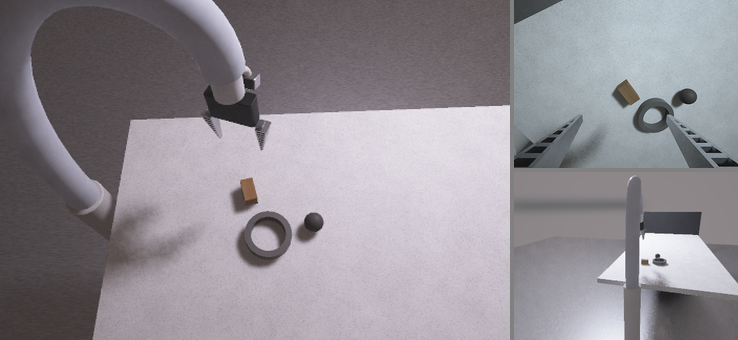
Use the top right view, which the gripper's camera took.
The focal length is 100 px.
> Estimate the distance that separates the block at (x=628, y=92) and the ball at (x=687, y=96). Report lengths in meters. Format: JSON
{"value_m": 0.153}
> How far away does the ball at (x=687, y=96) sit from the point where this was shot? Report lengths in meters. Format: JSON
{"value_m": 0.258}
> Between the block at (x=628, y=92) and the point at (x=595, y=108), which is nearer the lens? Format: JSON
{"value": "block at (x=628, y=92)"}
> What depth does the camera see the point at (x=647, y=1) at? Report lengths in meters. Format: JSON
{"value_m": 0.218}
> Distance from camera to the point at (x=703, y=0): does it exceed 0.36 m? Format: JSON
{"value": false}
